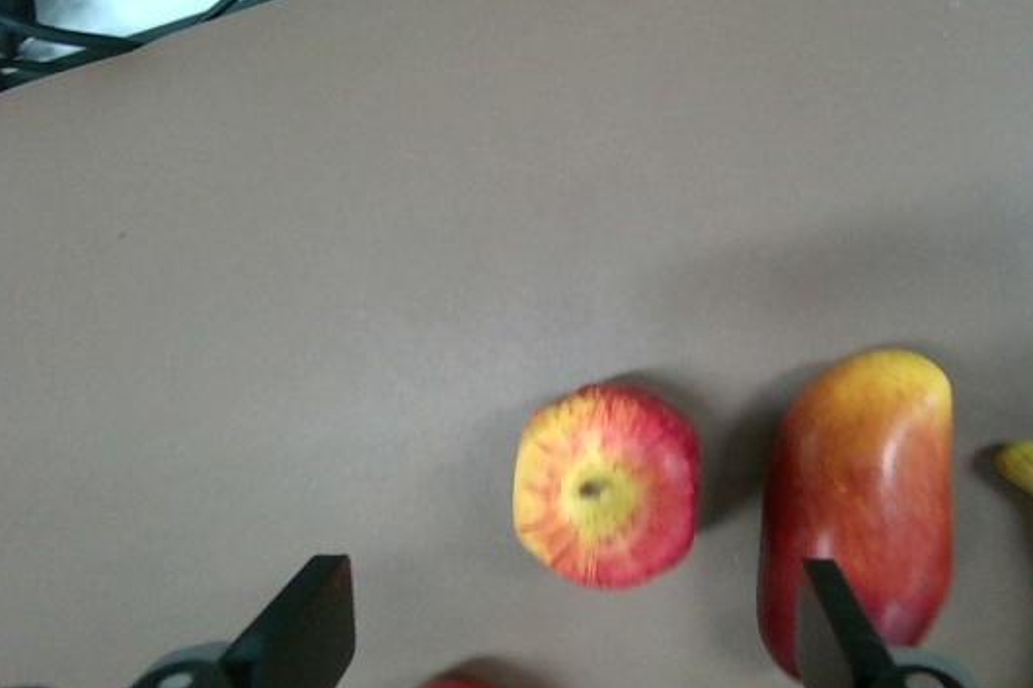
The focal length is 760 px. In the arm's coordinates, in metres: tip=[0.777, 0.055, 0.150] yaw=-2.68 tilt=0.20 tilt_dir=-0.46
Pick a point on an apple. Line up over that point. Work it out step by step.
Apple: at (605, 482)
Going straight down, the gripper lands at: (622, 520)
Offset right in the image: about -0.005 m
Offset up in the image: about 0.013 m
Image right, in the arm's axes = (cos(yaw), sin(yaw)) = (cos(-2.68), sin(-2.68)) = (-0.895, -0.445)
Image up, in the arm's axes = (-sin(yaw), cos(yaw)) = (0.445, -0.895)
Move = offset right * image right + offset up * image up = -0.005 * (-0.895, -0.445) + 0.013 * (0.445, -0.895) = (0.010, -0.009) m
New position = tip + move = (0.777, 0.055) + (0.010, -0.009) = (0.787, 0.046) m
Distance to move = sqrt(0.010^2 + (-0.009)^2) = 0.013 m
Lined up to begin with (within 0.02 m)? 0.013 < 0.02, so yes
